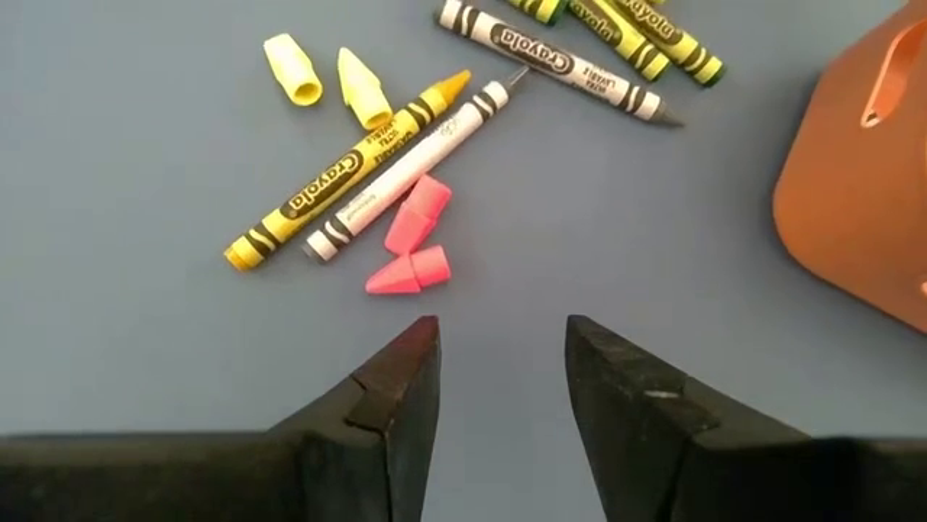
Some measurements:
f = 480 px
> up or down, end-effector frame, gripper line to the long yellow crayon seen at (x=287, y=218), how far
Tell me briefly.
Go 20mm up.
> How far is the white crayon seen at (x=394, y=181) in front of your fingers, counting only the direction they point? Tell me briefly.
46mm forward.
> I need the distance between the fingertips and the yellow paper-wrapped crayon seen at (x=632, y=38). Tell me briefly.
I'd put it at 113mm.
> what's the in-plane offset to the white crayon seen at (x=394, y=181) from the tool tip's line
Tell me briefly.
About 31mm to the left and 28mm up.
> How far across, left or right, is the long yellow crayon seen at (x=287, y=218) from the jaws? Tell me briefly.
My estimate is 62mm to the left.
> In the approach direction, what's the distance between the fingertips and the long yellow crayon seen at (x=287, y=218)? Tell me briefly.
36mm.
